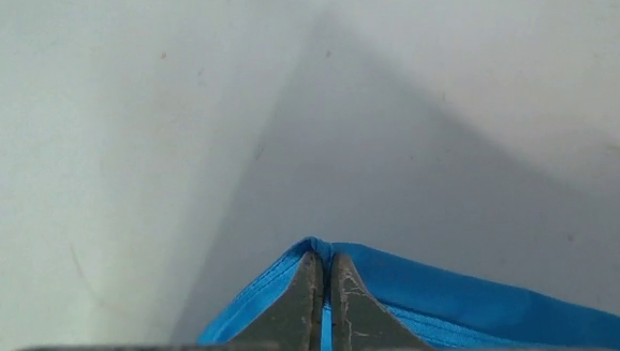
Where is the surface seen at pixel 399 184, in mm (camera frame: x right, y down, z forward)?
(55, 6, 281)

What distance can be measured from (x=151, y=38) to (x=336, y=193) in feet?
0.419

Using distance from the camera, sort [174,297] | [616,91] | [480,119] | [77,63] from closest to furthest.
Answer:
[77,63], [174,297], [480,119], [616,91]

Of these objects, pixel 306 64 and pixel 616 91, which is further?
pixel 616 91

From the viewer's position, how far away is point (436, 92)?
10.99 inches

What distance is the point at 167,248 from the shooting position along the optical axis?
0.255 meters

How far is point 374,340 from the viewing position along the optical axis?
7.7cm

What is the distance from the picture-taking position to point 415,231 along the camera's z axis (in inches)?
11.33

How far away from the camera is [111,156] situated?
0.243 metres

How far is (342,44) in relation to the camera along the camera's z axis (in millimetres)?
263

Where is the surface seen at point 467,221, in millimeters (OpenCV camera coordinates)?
(103, 30, 295)

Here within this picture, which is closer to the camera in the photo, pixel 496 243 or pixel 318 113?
pixel 318 113

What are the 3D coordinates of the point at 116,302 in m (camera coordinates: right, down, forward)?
(-0.105, 0.069, 0.252)

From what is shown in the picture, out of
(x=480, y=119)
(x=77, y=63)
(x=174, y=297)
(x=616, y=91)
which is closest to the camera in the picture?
(x=77, y=63)

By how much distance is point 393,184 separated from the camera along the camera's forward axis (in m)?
0.280

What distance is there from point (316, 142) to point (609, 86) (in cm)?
21.0

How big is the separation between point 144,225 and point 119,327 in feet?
0.194

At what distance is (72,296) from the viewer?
0.808 ft

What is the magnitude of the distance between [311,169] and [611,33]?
8.79 inches

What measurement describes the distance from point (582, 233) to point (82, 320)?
1.081 ft

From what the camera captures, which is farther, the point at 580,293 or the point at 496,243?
the point at 580,293

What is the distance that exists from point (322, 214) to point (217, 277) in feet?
0.231

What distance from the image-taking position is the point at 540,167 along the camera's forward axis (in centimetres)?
30.3
